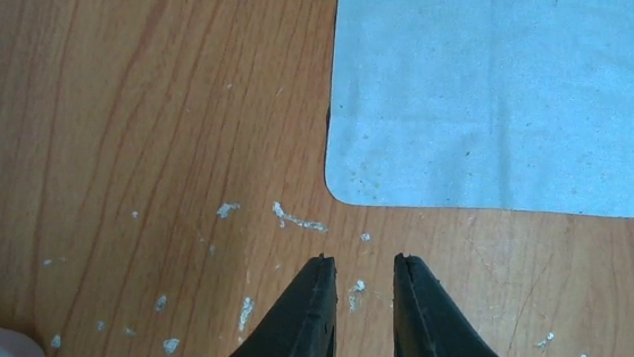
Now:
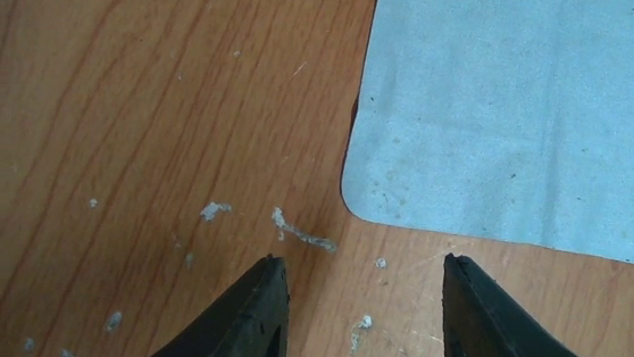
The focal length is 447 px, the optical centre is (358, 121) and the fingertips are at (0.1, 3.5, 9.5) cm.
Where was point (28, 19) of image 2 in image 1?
[72, 83]
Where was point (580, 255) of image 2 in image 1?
[536, 212]
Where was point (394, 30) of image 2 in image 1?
[353, 48]
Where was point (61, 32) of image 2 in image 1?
[97, 89]
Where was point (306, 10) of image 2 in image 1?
[279, 45]
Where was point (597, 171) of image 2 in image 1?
[542, 140]
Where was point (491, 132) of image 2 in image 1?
[444, 120]
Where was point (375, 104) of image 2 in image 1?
[344, 110]
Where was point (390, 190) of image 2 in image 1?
[365, 177]
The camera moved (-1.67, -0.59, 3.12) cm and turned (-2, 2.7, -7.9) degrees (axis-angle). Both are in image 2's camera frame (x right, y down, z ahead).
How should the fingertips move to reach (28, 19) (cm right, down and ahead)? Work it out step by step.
Match in image 1: (72, 83)
Lens distortion: small
With the camera's turn undone = (72, 83) rotated by (2, -2.7, 7.9) degrees = (49, 24)
Shift in x = 49 - 28 = 21 px
Pixels from centre = 49 - 358 = -309 px
Depth = (focal length × move right - pixels from centre × move ahead) / shift = (447 × (-1.67) - (-309) × 3.12) / 21 = (-746.49 - (-964.08)) / 21 = 217.59 / 21 = 10.4 cm
Right of the camera = (x - centre x) × depth / focal length = (28 - 358) × 10.4 / 447 = -7.7 cm
Down from the camera = (y - centre y) × depth / focal length = (19 - 121) × 10.4 / 447 = -2.4 cm
Offset = (right, down, depth) - fingertips = (-7.7, -2.4, 10.4) - (0.1, 3.5, 9.5) = (-7.8, -5.9, 0.9) cm
Is that point where the fingertips would close? no
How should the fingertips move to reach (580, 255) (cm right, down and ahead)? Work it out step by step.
Match in image 1: (536, 212)
Lens distortion: small
With the camera's turn undone = (536, 212) rotated by (2, -2.7, 7.9) degrees = (498, 216)
Shift in x = 498 - 580 = -82 px
Pixels from centre = 498 - 358 = 140 px
Depth = (focal length × move right - pixels from centre × move ahead) / shift = (447 × (-1.67) - 140 × 3.12) / (-82) = (-746.49 - 436.8) / (-82) = -1183.29 / (-82) = 14.4 cm
Right of the camera = (x - centre x) × depth / focal length = (580 - 358) × 14.4 / 447 = 7.2 cm
Down from the camera = (y - centre y) × depth / focal length = (255 - 121) × 14.4 / 447 = 4.3 cm
Offset = (right, down, depth) - fingertips = (7.2, 4.3, 14.4) - (0.1, 3.5, 9.5) = (7.1, 0.8, 4.9) cm
Is that point where the fingertips would close? no
